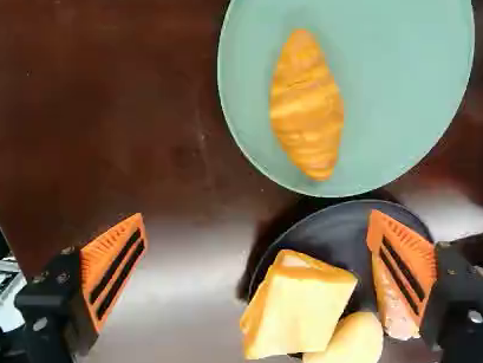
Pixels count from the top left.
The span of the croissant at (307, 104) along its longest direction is 5.1 inches.
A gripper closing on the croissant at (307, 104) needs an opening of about 2.6 inches.
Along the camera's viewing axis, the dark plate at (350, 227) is 13.6 inches out.
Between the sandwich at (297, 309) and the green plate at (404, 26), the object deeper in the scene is the sandwich.
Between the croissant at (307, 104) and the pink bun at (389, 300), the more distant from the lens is the pink bun.
